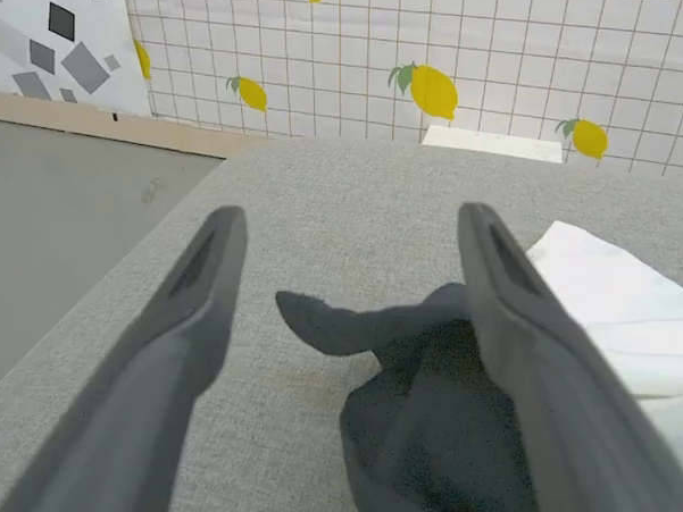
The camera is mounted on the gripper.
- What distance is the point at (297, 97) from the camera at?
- About 99.9 centimetres from the camera.
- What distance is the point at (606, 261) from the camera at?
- About 30.2 centimetres from the camera.
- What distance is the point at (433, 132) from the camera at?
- About 94.5 centimetres from the camera.
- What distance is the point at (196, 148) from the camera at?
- About 114.3 centimetres from the camera.
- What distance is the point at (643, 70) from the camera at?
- About 80.4 centimetres from the camera.
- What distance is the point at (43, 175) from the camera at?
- About 111.4 centimetres from the camera.
